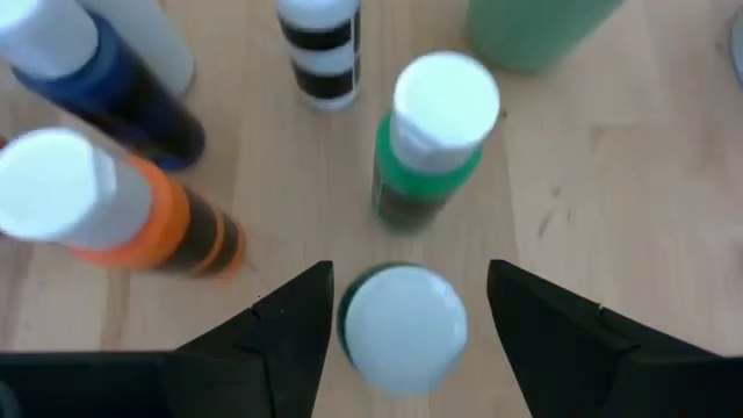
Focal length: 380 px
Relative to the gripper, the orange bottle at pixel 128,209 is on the left.
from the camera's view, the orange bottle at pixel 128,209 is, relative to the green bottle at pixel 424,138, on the left.
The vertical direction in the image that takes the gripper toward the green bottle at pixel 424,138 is up.
